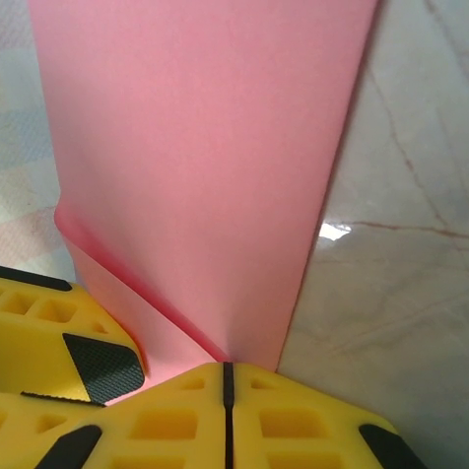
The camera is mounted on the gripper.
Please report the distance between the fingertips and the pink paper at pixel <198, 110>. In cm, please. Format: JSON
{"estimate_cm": 6.3}
